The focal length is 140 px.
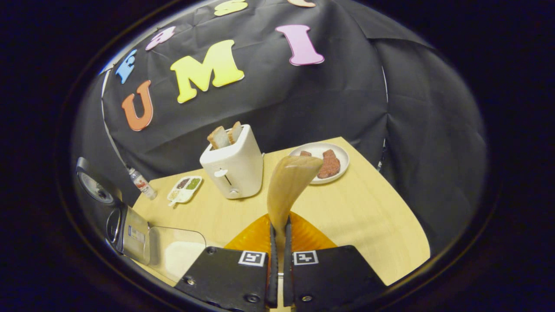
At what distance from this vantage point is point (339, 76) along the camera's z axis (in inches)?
20.56

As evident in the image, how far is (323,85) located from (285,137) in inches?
13.72

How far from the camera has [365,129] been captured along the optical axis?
26.41 inches

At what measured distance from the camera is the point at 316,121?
0.641 metres

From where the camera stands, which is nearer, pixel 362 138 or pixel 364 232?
pixel 364 232

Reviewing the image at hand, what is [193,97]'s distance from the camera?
0.524 meters

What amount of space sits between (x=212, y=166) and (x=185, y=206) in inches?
10.13

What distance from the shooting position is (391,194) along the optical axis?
0.256 m

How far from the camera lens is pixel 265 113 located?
604mm

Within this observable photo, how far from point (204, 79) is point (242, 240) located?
72.3cm

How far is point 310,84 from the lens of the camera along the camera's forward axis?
547mm

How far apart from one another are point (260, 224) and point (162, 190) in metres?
0.707

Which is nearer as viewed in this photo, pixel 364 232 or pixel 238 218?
pixel 364 232

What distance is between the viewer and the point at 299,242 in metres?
0.083

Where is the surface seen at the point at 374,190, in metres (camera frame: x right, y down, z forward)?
(0.248, 0.092, 0.288)

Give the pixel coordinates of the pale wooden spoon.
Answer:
(286,182)

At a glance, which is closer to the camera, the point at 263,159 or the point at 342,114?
the point at 263,159

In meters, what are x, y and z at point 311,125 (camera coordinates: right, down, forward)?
(0.162, -0.184, 0.650)
